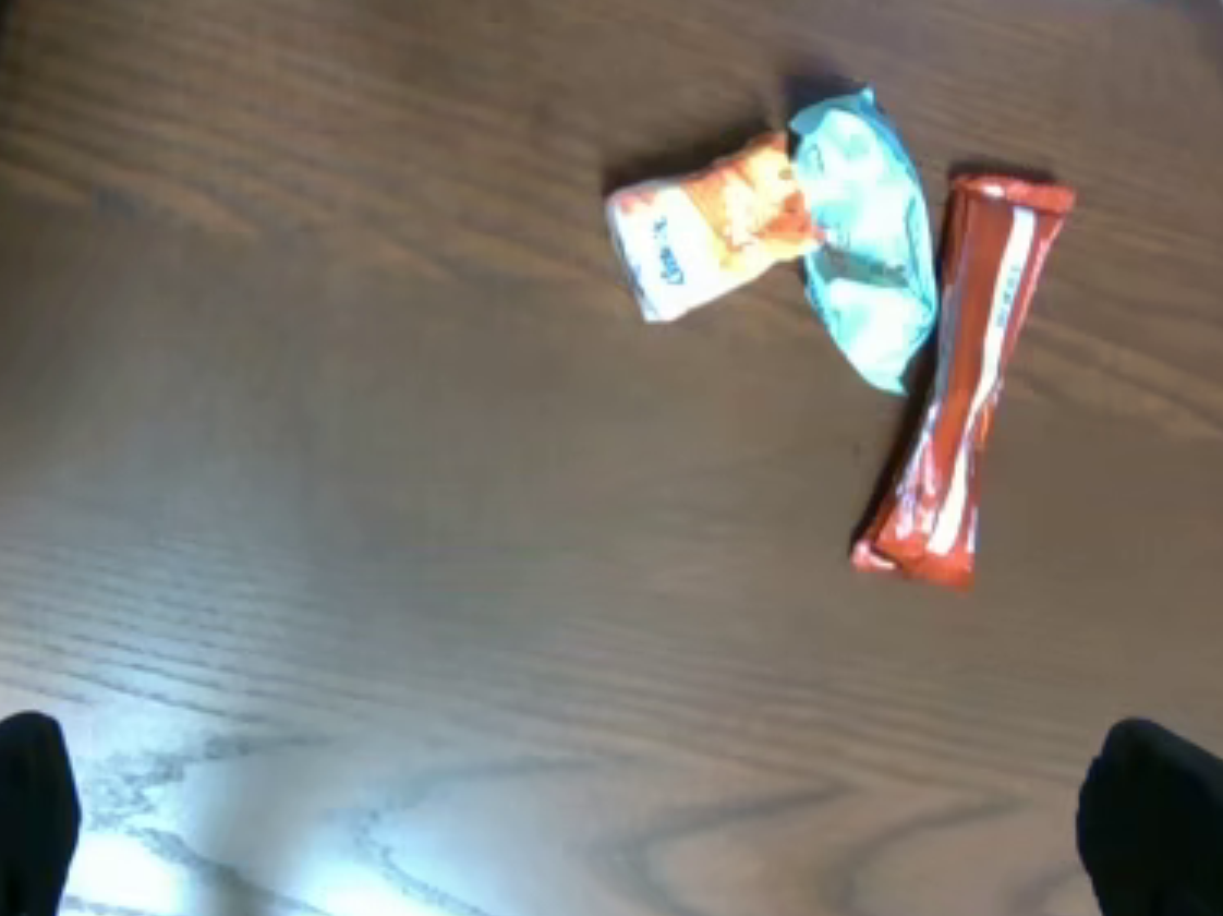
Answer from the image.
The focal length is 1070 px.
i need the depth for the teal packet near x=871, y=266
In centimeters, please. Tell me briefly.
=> The camera is 41.0 cm from the teal packet near x=871, y=266.
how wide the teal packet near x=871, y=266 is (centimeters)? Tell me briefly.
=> Around 4.0 cm, I'd say.
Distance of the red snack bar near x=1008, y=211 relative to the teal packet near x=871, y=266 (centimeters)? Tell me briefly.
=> My estimate is 8.2 cm.
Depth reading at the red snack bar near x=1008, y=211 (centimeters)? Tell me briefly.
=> It's roughly 44.6 cm from the lens.
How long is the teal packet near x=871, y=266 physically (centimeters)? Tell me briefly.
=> 11.3 cm.
